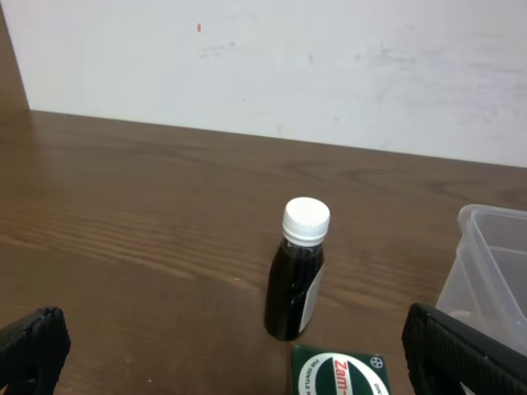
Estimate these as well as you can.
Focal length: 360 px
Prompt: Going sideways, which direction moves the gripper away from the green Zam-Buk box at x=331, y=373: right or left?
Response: Left

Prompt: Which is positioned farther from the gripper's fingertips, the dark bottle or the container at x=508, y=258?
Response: The container

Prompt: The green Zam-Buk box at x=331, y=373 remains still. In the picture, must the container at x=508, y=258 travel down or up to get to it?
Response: Down

